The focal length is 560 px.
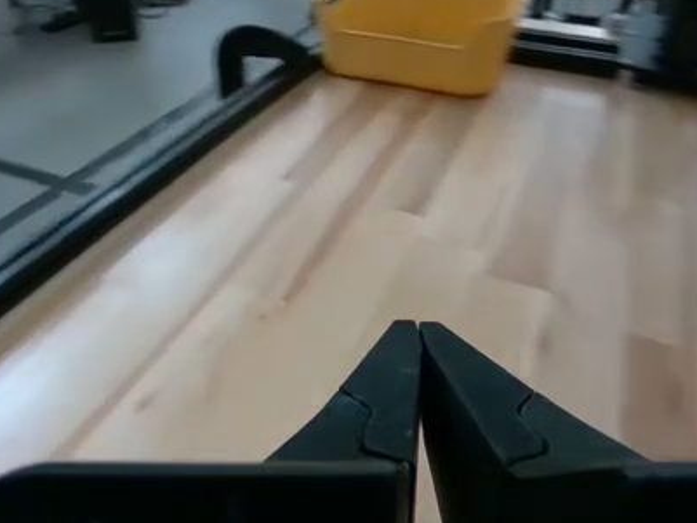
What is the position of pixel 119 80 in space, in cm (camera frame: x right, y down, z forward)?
(-115.8, -91.5, 286.3)

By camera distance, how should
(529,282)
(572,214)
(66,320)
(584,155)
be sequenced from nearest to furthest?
(66,320) → (529,282) → (572,214) → (584,155)

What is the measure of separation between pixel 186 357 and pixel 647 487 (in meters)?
0.279

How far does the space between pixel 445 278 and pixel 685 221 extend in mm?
190

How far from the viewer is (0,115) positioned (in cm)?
255.1

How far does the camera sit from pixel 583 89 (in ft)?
1.862

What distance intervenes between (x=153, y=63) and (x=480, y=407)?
3328 millimetres

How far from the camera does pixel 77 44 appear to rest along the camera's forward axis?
3249 mm

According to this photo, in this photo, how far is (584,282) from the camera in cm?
33.8

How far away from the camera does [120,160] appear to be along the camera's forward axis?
2.238 m

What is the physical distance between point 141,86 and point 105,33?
0.802m

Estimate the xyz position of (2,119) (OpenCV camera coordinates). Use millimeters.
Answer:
(-1529, -632, 2520)

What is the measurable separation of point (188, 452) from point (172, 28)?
371.7 centimetres

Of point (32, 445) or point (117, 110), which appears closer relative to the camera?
point (32, 445)

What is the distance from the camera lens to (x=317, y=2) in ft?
1.831

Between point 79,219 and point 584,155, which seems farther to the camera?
point 584,155

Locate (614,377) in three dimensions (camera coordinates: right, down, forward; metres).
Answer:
(0.135, 0.059, 0.280)

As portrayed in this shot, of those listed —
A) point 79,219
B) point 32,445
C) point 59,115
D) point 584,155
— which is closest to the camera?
point 32,445

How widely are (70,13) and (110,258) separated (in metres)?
3.885

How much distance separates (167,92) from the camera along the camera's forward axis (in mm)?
2752

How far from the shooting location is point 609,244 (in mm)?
366

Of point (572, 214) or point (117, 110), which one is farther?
point (117, 110)

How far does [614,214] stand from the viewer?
39.3cm
